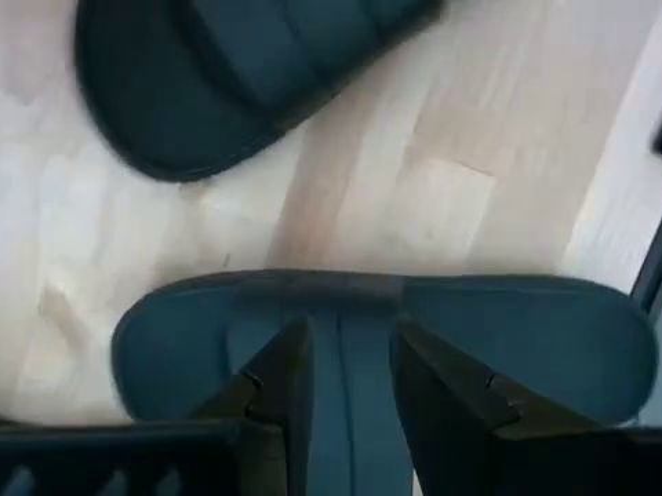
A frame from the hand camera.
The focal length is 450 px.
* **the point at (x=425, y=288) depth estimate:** 19.2 cm
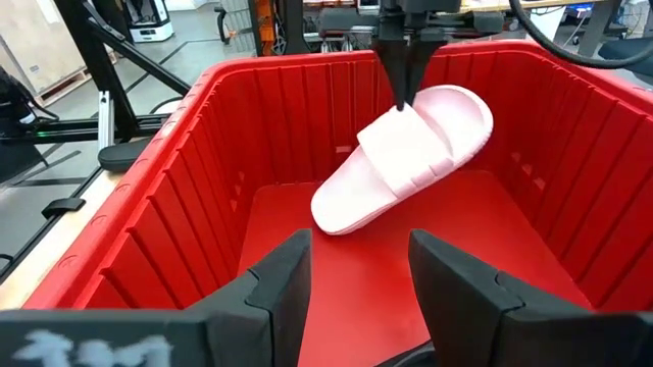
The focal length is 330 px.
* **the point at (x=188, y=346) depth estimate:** 3.5 cm
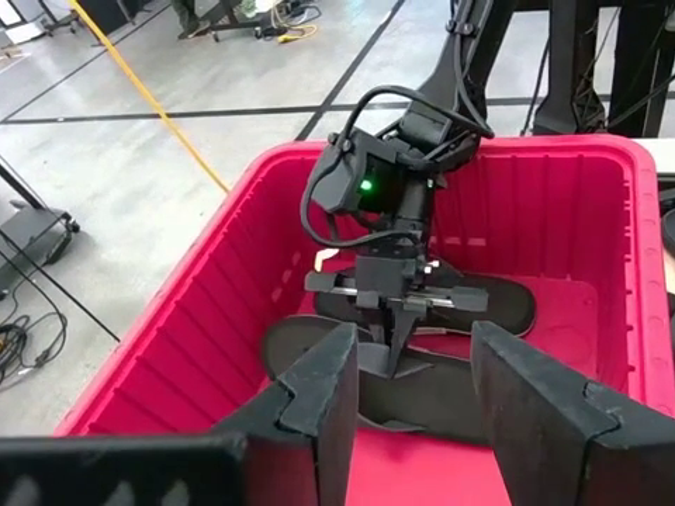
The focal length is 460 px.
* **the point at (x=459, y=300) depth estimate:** 41.3 cm
